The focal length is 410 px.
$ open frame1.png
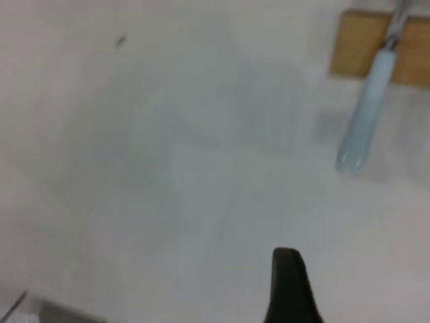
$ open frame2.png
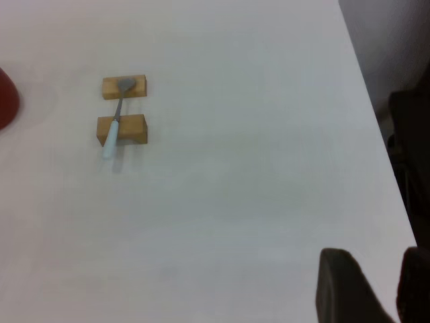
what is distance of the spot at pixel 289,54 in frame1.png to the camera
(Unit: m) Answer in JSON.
{"answer_m": 0.249}
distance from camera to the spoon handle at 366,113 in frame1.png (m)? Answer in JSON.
{"answer_m": 0.207}
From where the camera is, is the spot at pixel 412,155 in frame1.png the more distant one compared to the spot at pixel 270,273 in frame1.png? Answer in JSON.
{"answer": false}
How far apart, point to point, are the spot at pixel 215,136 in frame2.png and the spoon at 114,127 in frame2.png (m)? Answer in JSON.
{"answer_m": 0.134}
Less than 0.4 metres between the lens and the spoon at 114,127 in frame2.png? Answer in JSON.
{"answer": false}
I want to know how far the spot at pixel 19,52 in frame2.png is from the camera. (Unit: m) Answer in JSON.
{"answer_m": 0.639}
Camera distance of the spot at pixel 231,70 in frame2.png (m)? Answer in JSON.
{"answer_m": 0.611}
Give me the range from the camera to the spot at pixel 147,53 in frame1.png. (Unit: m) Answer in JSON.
{"answer_m": 0.280}
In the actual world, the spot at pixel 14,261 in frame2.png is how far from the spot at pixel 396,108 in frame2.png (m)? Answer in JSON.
{"answer_m": 0.720}
